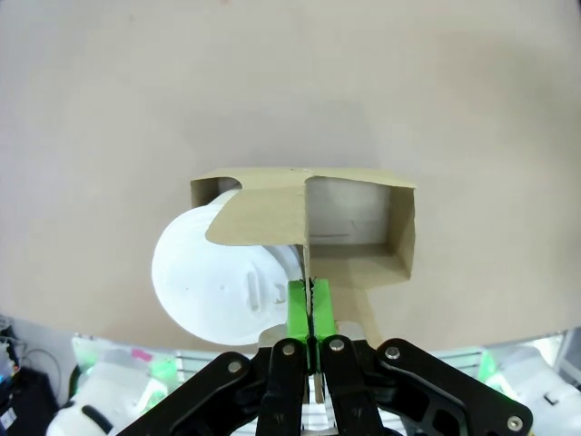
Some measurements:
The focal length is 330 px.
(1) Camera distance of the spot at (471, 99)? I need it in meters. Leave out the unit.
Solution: 0.348
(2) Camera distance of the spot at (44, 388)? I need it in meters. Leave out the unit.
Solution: 1.366
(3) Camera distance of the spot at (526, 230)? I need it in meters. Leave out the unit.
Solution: 0.370
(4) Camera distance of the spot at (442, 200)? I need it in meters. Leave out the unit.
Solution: 0.367
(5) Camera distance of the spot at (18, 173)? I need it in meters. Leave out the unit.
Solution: 0.367
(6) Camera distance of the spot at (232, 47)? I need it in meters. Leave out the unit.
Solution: 0.345
